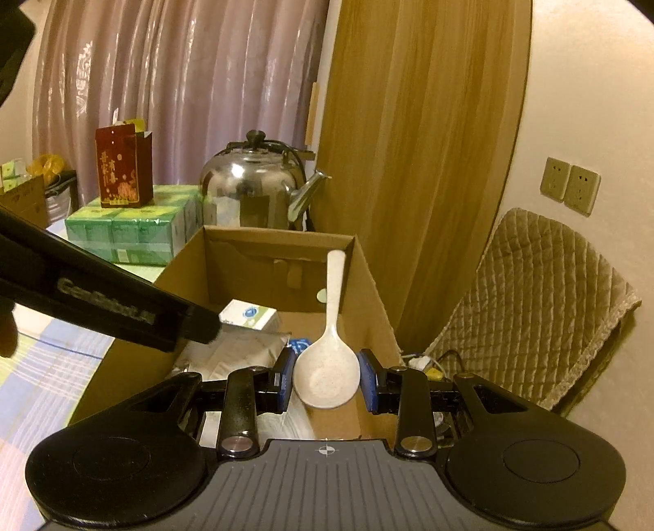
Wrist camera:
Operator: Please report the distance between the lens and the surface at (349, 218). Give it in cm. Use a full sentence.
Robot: The surface at (349, 218) sits 72.7cm from the camera.
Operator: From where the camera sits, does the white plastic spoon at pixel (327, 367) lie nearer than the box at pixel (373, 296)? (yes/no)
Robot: yes
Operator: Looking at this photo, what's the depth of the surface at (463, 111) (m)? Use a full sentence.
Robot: The camera sees the surface at (463, 111) at a depth of 0.598m.
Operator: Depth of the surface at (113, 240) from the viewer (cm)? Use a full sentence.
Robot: Relative to the camera, the surface at (113, 240) sits at a depth of 48.0cm.
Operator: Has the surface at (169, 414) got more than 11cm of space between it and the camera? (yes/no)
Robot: no
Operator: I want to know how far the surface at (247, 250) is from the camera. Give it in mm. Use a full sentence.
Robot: In camera coordinates, the surface at (247, 250) has a depth of 406mm.
